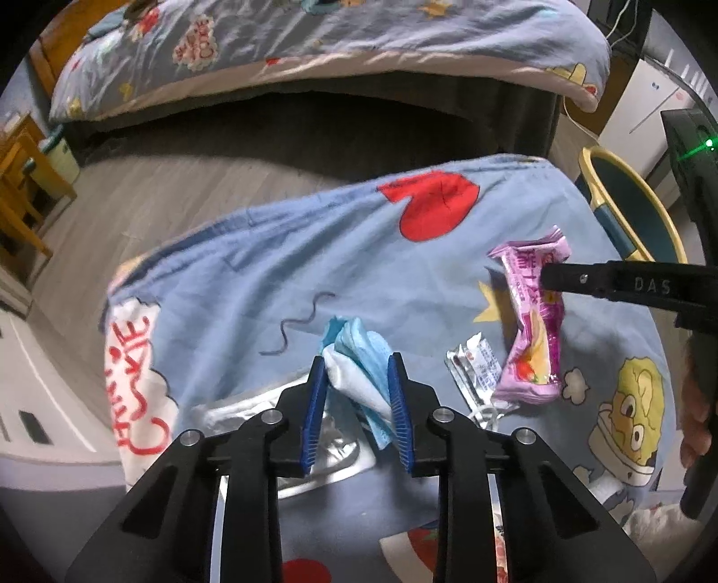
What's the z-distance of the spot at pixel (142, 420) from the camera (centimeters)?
12.6 cm
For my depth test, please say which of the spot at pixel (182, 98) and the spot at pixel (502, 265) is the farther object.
the spot at pixel (182, 98)
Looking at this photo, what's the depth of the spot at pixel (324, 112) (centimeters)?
64.7 cm
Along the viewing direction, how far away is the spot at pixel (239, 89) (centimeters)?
46.3 cm
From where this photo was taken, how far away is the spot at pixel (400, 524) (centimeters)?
12.2 cm
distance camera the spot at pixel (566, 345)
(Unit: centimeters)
17.0 cm
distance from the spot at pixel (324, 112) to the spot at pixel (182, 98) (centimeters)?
41.5 cm
